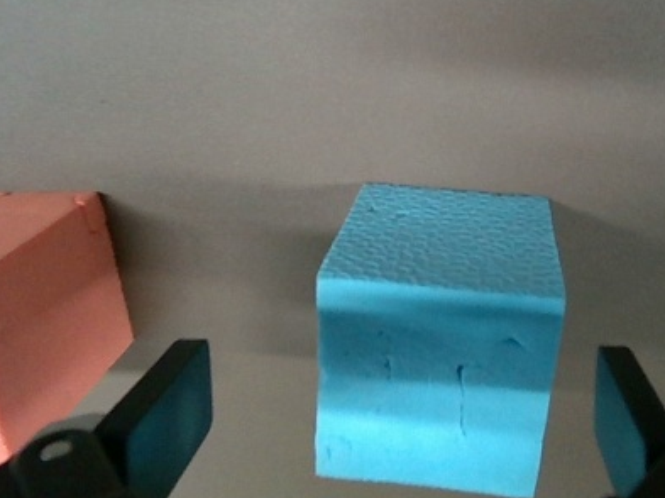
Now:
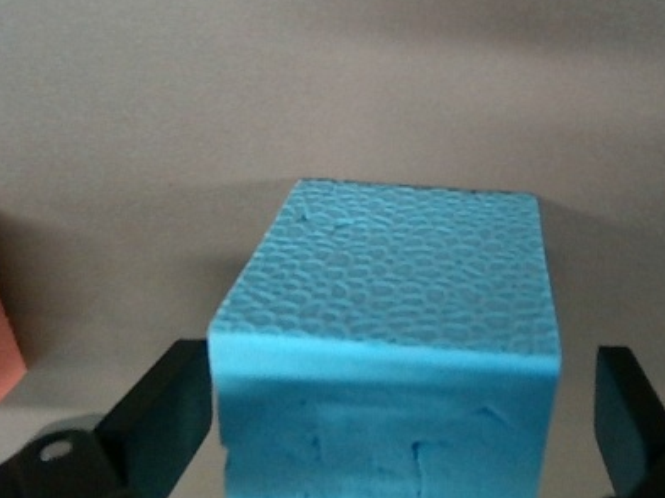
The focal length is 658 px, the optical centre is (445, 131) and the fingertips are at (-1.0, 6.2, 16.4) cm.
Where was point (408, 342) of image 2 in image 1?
[457, 287]
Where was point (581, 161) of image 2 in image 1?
[583, 172]
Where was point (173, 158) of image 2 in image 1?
[267, 165]
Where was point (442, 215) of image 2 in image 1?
[476, 210]
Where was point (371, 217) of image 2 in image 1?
[422, 210]
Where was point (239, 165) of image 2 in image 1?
[318, 171]
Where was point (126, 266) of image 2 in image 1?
[225, 251]
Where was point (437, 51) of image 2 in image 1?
[473, 86]
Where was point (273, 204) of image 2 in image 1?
[342, 202]
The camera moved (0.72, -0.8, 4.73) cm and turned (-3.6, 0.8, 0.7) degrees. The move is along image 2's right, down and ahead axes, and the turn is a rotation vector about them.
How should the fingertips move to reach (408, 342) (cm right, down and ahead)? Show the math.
In image 1: (457, 287)
Lens distortion: small
Without the rotation = (457, 287) rotated by (3.6, -0.8, -0.7) degrees = (449, 244)
Shift in y = 244 - 342 = -98 px
Pixels from centre = 244 - 131 = 113 px
Depth = (focal length * move down - pixels from centre * move ahead) / shift = (658 * (-0.8) - 113 * 4.73) / (-98) = (-526.4 - 534.49) / (-98) = -1060.89 / (-98) = 10.8 cm
Right of the camera = (x - centre x) * depth / focal length = (408 - 445) * 10.8 / 658 = -0.6 cm
Down from the camera = (y - centre y) * depth / focal length = (342 - 131) * 10.8 / 658 = 3.5 cm
From the fingertips = (right, down, depth) - fingertips = (-0.6, 3.5, 10.8) - (-1.0, 6.2, 16.4) = (0.4, -2.7, -5.6) cm
Is that point where the fingertips would close? no
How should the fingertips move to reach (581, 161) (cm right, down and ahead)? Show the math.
In image 1: (583, 172)
Lens distortion: small
Without the rotation = (583, 172) rotated by (3.6, -0.8, -0.7) degrees = (573, 129)
Shift in y = 129 - 161 = -32 px
Pixels from centre = 129 - 131 = -2 px
Depth = (focal length * move down - pixels from centre * move ahead) / shift = (658 * (-0.8) - (-2) * 4.73) / (-32) = (-526.4 - (-9.46)) / (-32) = -516.94 / (-32) = 16.2 cm
Right of the camera = (x - centre x) * depth / focal length = (581 - 445) * 16.2 / 658 = 3.3 cm
Down from the camera = (y - centre y) * depth / focal length = (161 - 131) * 16.2 / 658 = 0.7 cm
From the fingertips = (right, down, depth) - fingertips = (3.3, 0.7, 16.2) - (-1.0, 6.2, 16.4) = (4.3, -5.5, -0.2) cm
Is that point where the fingertips would close? no
